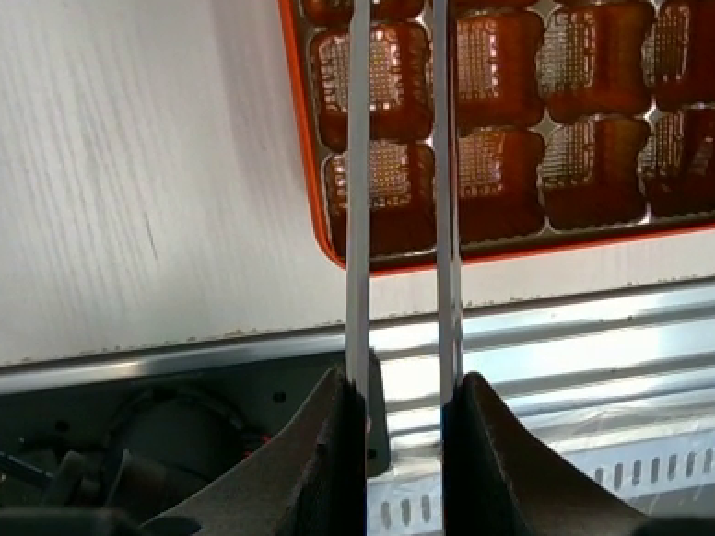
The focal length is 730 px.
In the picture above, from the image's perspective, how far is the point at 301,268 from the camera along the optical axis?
0.335 m

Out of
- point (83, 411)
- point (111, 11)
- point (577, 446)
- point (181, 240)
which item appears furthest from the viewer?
point (577, 446)

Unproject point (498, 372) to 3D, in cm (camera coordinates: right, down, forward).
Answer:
(7.2, 5.4, 36.4)

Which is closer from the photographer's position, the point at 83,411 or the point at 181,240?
the point at 181,240

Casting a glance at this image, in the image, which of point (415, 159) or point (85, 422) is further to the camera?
point (85, 422)

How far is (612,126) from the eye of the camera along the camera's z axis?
0.956 ft

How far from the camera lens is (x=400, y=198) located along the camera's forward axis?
30.8 centimetres

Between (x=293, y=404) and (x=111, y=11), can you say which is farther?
(x=293, y=404)

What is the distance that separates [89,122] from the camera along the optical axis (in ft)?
1.006

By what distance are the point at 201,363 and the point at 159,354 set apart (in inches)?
0.77

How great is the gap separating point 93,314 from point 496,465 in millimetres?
277

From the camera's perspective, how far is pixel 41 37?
29.4cm

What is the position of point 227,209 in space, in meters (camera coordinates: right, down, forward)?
(-0.056, -0.025, 0.323)

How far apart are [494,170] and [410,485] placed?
7.00 inches

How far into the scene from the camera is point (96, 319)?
0.335 metres

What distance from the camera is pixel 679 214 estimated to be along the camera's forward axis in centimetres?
28.9

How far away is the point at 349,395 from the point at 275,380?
22.7 centimetres

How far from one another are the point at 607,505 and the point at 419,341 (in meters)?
0.274

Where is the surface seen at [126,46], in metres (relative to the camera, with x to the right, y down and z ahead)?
(-0.091, -0.087, 0.298)

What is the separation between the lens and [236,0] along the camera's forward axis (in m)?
0.295

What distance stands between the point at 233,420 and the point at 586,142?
0.205 meters

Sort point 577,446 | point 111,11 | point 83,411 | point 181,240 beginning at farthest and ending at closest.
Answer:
point 577,446 > point 83,411 > point 181,240 > point 111,11

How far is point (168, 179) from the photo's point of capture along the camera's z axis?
317 millimetres
